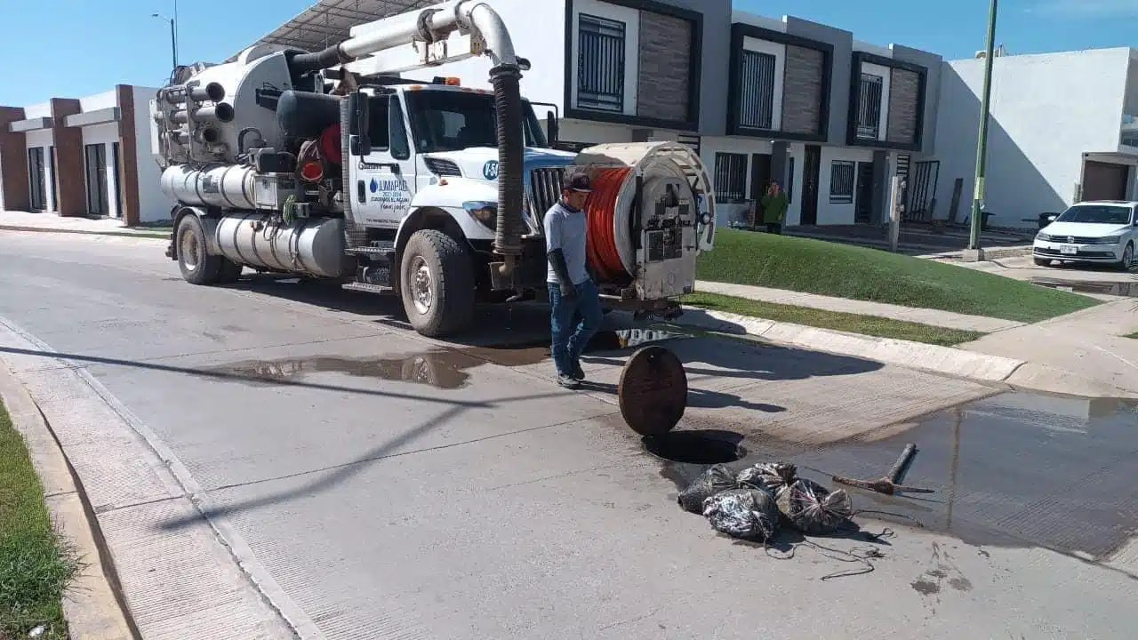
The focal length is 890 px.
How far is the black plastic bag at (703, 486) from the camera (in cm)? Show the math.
Opposite edges: (681, 508), (732, 469)
Real size ~ 37.0 cm
Apparent size = sqrt((732 - 681)**2 + (508 - 469)**2) = 64 px
Depth = focal length * real size / apparent size = 890 * 37.0 / 64 = 514.5 cm
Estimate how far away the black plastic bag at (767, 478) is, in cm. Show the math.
Opposite edges: (735, 482), (799, 477)
Real size ~ 36.9 cm
Apparent size = sqrt((799 - 735)**2 + (482 - 477)**2) = 64 px
Depth = focal length * real size / apparent size = 890 * 36.9 / 64 = 513.1 cm
